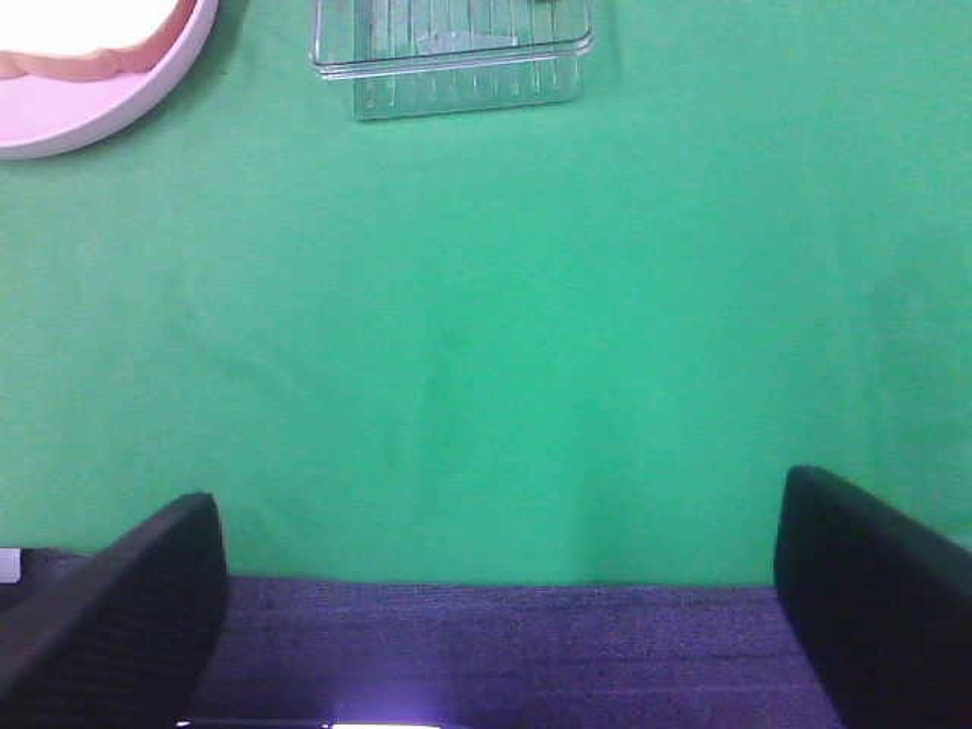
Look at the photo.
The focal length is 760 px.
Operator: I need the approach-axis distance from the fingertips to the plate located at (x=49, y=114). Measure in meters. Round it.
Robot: Roughly 0.33 meters.
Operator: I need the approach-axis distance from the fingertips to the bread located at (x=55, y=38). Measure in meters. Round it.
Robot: Roughly 0.33 meters.
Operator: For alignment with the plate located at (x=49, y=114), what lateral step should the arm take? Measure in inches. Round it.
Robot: 9 inches to the left.
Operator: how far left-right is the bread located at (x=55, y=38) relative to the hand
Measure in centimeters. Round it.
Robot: 21 centimeters to the left.
